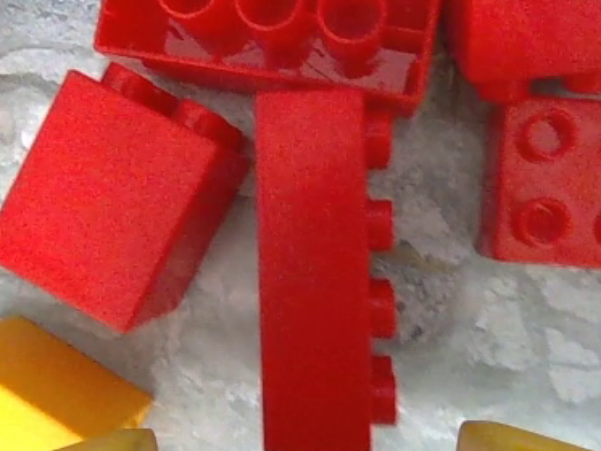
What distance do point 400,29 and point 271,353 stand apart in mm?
66

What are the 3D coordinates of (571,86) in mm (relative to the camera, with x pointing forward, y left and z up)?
(113, -49, 25)

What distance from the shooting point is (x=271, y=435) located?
108 mm

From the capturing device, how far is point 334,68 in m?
0.13

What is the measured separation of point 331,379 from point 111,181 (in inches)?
2.05

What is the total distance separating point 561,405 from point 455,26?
0.271ft

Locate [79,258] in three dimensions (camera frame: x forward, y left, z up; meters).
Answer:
(0.114, 0.040, -0.006)

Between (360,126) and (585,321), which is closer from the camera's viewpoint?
(360,126)

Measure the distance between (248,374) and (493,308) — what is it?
56 millimetres

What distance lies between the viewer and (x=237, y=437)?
14.2cm

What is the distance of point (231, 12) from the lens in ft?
0.41

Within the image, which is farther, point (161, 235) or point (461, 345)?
point (461, 345)

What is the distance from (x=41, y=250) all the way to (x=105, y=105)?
1.14 inches

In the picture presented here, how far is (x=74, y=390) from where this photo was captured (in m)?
0.13

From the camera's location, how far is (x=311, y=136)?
0.354 ft

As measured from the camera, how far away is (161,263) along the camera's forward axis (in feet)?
0.37

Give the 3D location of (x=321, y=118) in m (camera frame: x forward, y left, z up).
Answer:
(0.108, -0.004, 0.018)

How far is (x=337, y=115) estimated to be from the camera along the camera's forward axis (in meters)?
0.11

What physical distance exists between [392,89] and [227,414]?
81mm

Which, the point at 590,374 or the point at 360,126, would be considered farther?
the point at 590,374

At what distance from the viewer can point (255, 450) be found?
14.2 cm
